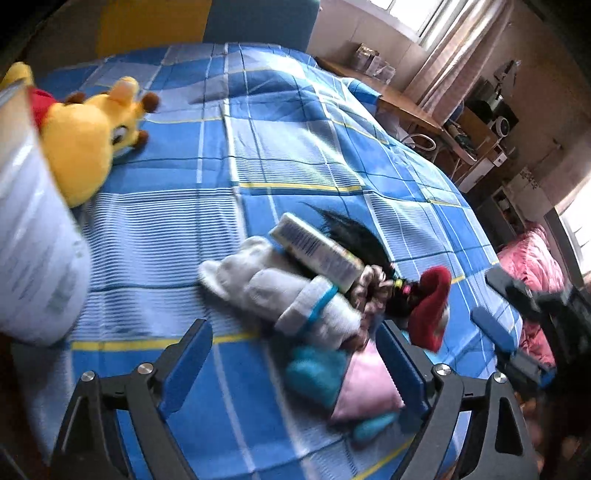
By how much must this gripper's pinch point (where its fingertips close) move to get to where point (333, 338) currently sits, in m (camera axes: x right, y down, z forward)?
(0.027, 0.019, 0.014)

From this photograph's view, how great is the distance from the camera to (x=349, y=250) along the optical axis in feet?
0.675

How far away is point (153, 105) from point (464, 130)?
6.427 ft

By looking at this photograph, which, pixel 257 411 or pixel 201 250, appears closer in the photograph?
pixel 257 411

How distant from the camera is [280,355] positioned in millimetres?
166

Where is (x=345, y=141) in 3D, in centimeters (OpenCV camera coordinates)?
(8.7, -19.4, 33.6)

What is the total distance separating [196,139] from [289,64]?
344mm

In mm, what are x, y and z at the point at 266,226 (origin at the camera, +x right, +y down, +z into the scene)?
(-26, -31, 223)

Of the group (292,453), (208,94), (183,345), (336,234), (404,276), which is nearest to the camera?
(183,345)

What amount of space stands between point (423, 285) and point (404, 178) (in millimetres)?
271

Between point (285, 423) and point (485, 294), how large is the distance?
413 mm

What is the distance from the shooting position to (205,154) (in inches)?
9.54

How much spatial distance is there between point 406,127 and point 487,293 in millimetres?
849

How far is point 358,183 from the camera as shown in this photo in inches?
11.60

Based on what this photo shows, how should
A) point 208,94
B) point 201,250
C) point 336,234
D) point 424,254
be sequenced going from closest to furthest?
point 201,250 → point 336,234 → point 424,254 → point 208,94

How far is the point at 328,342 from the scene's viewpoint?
14.6 cm

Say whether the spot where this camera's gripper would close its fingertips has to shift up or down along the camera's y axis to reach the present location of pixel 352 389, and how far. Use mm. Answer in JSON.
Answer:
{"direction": "down", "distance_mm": 62}

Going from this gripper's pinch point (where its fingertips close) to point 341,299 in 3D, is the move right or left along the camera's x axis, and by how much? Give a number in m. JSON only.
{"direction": "right", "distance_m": 0.034}

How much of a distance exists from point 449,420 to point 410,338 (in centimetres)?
16.3

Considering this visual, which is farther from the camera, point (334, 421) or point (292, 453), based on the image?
point (334, 421)

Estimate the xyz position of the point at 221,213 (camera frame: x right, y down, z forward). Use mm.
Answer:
(-70, -44, 212)

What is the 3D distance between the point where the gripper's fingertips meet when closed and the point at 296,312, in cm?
1.7

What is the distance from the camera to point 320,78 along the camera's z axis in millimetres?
450

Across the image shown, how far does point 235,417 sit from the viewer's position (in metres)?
0.131

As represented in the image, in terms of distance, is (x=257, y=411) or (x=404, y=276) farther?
(x=404, y=276)

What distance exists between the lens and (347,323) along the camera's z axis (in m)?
0.146

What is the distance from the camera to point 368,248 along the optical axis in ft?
0.678
